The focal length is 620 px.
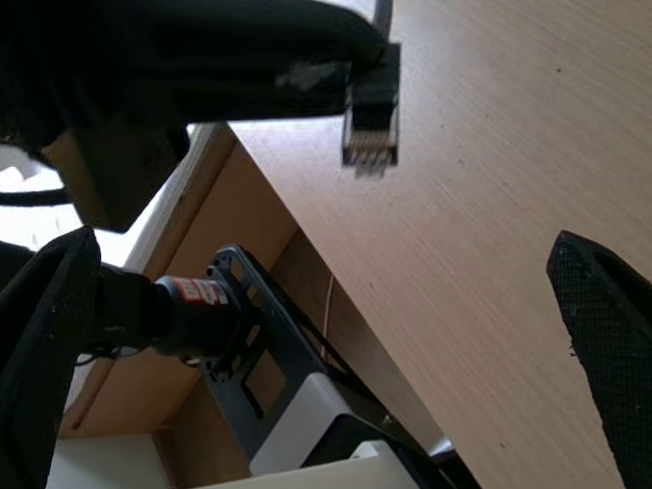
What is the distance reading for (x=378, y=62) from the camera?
0.152 m

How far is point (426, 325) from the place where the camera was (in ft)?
1.704

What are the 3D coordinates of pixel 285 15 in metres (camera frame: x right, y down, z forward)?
(-0.010, -0.055, 0.153)

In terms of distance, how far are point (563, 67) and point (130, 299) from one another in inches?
16.65

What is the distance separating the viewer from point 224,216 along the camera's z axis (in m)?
1.545

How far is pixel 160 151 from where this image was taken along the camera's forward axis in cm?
21.5

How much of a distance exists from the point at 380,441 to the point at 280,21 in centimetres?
44.5

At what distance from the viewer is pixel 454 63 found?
54.2cm

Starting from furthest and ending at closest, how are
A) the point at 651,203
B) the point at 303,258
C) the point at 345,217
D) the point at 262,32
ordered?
the point at 303,258
the point at 345,217
the point at 651,203
the point at 262,32

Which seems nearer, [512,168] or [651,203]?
[651,203]

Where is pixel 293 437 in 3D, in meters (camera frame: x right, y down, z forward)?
(-0.032, 0.184, 0.589)

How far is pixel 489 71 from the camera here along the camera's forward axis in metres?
0.515

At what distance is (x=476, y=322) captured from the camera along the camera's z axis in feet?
1.605

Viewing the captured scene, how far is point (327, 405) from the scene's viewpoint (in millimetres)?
567

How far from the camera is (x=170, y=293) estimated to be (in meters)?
0.627

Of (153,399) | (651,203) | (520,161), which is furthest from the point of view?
(153,399)

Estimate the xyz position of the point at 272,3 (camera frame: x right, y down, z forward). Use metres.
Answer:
(-0.014, -0.060, 0.157)

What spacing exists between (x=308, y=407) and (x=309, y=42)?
1.555ft

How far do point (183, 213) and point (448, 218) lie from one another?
1.049 metres

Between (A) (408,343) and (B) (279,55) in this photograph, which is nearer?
(B) (279,55)

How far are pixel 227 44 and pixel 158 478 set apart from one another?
204.2 centimetres

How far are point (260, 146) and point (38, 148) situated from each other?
0.548 meters

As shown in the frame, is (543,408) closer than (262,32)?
No
